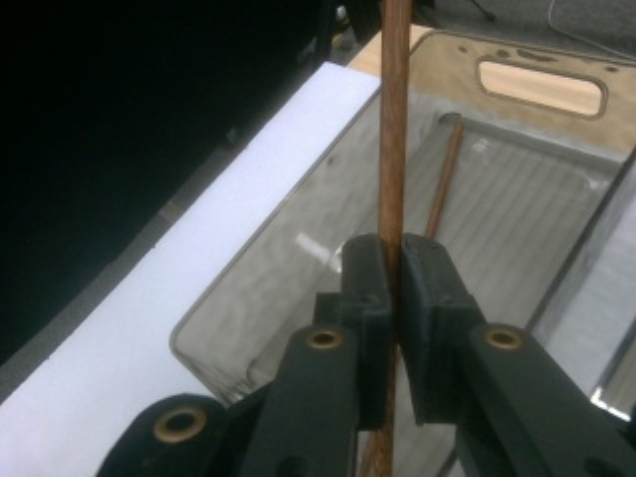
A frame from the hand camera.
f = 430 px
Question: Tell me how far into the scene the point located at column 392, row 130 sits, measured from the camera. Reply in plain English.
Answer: About 8.1 centimeters.

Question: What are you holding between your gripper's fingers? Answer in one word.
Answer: Stick

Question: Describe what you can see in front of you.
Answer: A dark gripper is in the foreground with a brown wooden stick between its fingers. Beyond it is a clear plastic tray with a handle cutout, resting partly on a white surface, and another brown stick lies in the tray. The area to the left is very dark.

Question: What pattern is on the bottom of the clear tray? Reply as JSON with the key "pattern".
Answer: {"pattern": "parallel ridges"}

